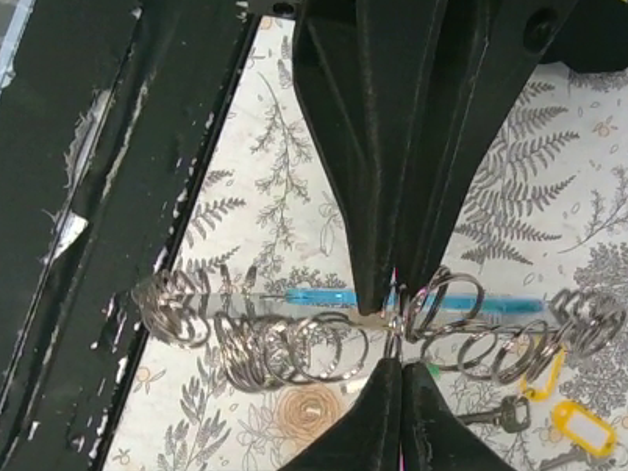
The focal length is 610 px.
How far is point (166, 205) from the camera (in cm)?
37.7
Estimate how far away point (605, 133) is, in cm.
42.6
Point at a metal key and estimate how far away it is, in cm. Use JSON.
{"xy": [511, 409], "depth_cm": 40.7}
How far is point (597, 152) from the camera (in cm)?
42.4
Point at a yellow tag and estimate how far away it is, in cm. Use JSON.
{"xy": [580, 424], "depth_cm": 41.1}
